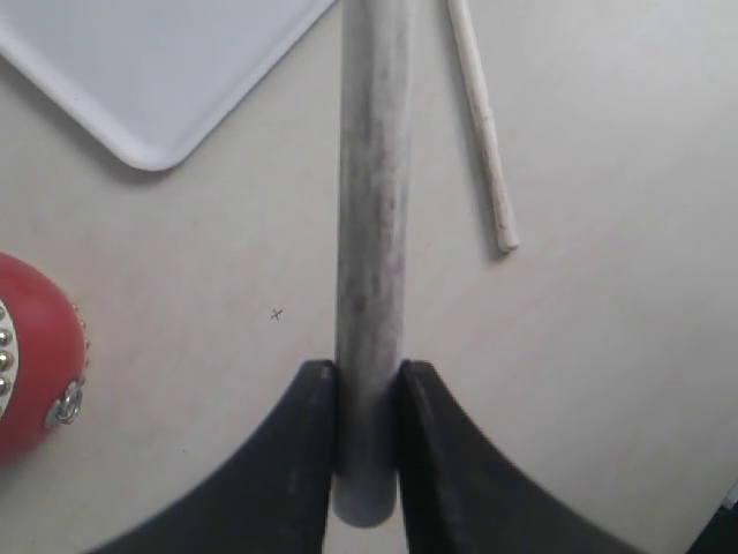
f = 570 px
Input: Depth estimate for the spot at pixel (x=431, y=259), please. Give it in centimetres.
Output: 40.1 centimeters
Input: Would you say the spot at pixel (x=90, y=446) is behind the spot at pixel (x=189, y=521), depth-wise, from the camera's view? Answer yes or no.
Output: Yes
Input: Does the spot at pixel (x=637, y=434) lie beyond 20 centimeters of the camera? Answer yes or no.
Output: Yes
Input: Report the depth value at the spot at pixel (x=393, y=356). Give it in centimetres.
Output: 11.2 centimeters
Input: how far away is the spot at pixel (x=187, y=54) from the camera in this shot
Give it in centimetres.
Output: 40.7 centimeters
Input: Estimate the real-world distance between the spot at pixel (x=431, y=259) and the spot at pixel (x=187, y=54). Give it in centimetres.
Output: 22.7 centimeters
Input: I'd like to know the distance between the spot at pixel (x=90, y=446) and the spot at pixel (x=637, y=434). Give it in centimetres.
Output: 36.7 centimeters
